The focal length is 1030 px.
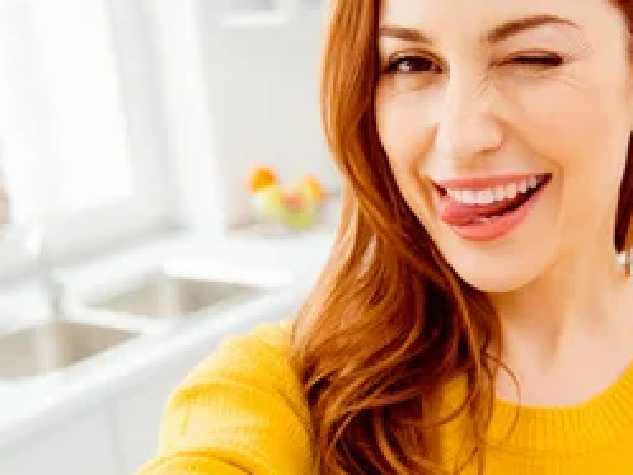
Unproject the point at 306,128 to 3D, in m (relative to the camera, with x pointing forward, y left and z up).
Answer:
(3.22, 0.03, 0.33)

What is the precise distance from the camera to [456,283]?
2.76 ft

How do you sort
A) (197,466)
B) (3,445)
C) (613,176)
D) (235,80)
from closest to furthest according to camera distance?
1. (197,466)
2. (613,176)
3. (3,445)
4. (235,80)

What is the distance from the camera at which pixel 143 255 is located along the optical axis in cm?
291

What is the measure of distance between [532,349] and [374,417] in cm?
15

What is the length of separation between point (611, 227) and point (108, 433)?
4.43ft

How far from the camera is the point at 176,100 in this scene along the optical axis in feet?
9.99

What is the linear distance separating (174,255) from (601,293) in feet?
6.90

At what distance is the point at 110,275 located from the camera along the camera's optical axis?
275cm

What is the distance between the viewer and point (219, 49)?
117 inches

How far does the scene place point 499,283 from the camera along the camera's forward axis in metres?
0.77

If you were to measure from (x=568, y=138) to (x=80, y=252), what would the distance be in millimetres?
2330

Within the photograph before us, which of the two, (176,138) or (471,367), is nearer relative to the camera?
(471,367)

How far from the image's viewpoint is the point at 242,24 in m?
2.89

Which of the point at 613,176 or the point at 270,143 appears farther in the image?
the point at 270,143

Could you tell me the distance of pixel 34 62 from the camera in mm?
2842

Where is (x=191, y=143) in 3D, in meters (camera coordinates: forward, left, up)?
(3.04, 0.34, 0.26)

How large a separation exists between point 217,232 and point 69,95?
0.53 m

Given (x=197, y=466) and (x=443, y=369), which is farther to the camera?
(x=443, y=369)

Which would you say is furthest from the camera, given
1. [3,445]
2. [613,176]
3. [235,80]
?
[235,80]

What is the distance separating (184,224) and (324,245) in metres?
0.54

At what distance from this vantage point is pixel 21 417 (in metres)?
1.84

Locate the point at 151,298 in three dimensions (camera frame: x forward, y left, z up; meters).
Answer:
(2.70, 0.40, -0.15)
